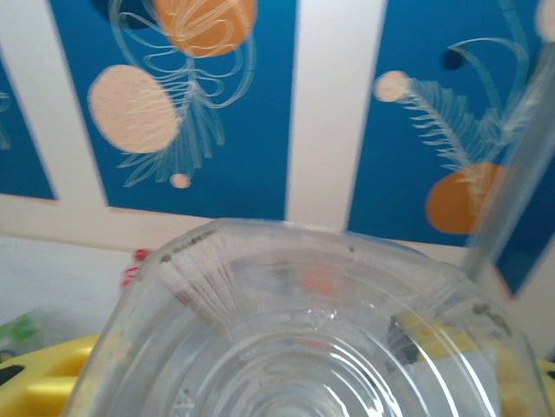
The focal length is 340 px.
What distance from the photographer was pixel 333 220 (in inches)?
27.88

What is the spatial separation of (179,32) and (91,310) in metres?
0.559

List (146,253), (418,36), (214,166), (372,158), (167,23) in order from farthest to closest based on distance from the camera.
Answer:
(146,253) > (214,166) > (372,158) > (167,23) > (418,36)

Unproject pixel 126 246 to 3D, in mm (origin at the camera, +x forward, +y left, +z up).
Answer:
(840, 370, -93)

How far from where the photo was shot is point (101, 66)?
599 mm

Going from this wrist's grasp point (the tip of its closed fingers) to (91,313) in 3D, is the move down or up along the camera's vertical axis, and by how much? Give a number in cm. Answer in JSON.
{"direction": "down", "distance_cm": 17.9}

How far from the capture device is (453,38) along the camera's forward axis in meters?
0.496

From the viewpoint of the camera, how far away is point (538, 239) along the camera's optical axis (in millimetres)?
534

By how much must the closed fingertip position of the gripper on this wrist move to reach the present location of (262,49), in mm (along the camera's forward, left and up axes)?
(451, 23, 289)

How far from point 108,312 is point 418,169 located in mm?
667

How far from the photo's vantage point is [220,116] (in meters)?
0.619

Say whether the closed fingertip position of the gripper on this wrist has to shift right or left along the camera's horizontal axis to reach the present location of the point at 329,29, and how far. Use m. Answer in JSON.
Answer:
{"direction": "right", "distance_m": 0.081}

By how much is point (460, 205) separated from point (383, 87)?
27.7 cm

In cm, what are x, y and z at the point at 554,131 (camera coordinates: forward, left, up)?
(51.4, -42.5, 11.7)

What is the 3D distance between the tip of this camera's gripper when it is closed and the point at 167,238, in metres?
0.757

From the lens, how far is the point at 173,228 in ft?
2.583

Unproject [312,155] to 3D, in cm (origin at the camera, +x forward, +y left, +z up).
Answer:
(63.4, -6.8, 9.7)

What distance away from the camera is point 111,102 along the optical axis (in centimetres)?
63.6

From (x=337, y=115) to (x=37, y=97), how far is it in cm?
57.3

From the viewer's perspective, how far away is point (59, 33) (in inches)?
22.78

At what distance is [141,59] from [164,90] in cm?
6.1

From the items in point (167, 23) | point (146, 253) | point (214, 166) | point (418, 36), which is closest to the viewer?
point (418, 36)

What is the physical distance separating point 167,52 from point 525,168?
0.629 meters

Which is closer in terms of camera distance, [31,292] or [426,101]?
[426,101]

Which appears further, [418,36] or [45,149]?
[45,149]

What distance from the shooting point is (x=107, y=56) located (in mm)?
588
